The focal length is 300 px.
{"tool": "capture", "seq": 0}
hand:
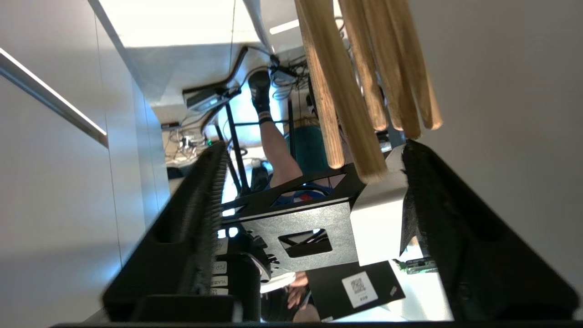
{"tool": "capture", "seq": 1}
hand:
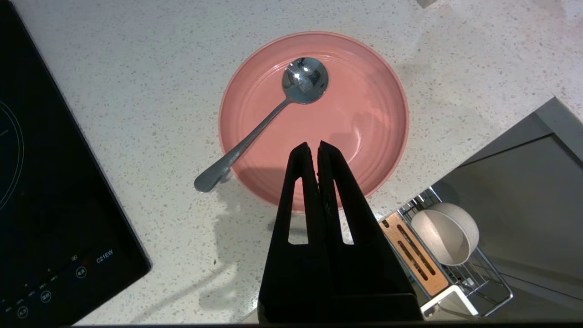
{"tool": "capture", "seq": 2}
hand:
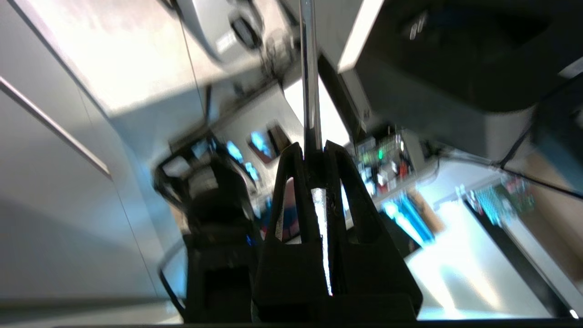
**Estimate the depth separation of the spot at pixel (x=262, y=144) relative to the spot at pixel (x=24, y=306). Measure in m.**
0.136 m

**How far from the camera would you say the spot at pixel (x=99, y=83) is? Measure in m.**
1.003 m

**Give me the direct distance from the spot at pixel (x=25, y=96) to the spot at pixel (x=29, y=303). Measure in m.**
0.380 m

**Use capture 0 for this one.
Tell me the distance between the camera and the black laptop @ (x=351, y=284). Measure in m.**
0.985 m

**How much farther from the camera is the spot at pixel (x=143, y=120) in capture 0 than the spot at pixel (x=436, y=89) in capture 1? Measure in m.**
0.807 m

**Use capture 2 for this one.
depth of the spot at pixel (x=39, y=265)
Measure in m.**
0.327 m

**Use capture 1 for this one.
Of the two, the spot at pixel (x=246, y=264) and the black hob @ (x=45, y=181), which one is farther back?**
the black hob @ (x=45, y=181)

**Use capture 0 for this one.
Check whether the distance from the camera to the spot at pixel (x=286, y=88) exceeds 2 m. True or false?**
false

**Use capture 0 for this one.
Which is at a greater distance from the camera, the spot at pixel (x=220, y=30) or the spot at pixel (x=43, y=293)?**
the spot at pixel (x=220, y=30)

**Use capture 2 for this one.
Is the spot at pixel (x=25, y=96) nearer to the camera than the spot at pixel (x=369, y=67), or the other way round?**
the spot at pixel (x=369, y=67)

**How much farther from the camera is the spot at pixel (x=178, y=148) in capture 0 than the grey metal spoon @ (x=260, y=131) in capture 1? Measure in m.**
1.699 m

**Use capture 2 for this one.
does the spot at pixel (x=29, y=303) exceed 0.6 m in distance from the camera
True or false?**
false

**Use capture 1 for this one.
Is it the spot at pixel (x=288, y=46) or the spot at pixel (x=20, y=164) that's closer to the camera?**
the spot at pixel (x=288, y=46)

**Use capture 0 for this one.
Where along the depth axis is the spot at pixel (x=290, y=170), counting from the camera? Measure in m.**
1.262 m

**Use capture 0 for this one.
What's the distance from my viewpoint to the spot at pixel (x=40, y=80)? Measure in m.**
0.427 m

